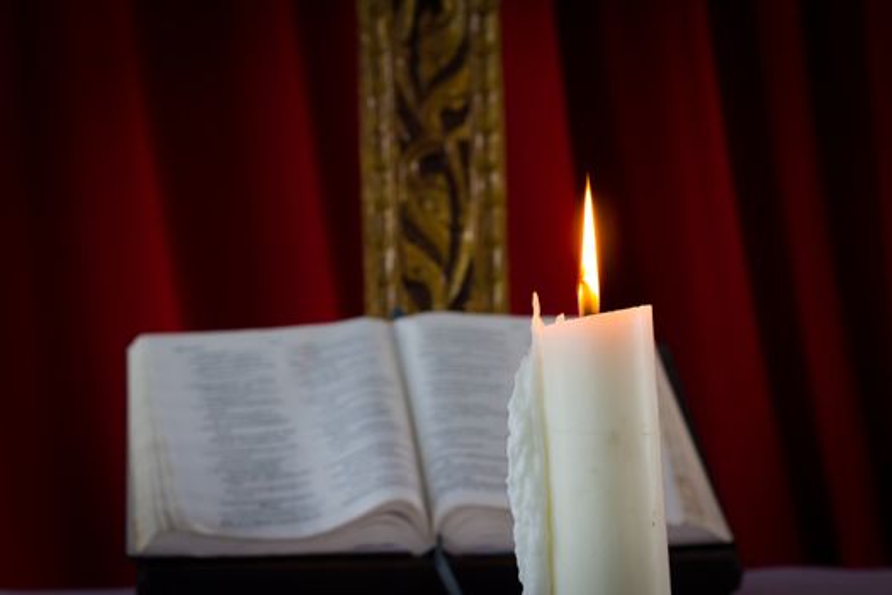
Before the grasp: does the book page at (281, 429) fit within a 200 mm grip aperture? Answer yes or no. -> yes
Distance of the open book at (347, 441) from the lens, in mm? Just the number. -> 1032
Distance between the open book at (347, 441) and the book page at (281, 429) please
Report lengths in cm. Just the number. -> 4.1
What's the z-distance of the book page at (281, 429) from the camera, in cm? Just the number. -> 104.7
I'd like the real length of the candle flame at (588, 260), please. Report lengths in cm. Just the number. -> 4.5
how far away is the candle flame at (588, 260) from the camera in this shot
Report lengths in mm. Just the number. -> 628
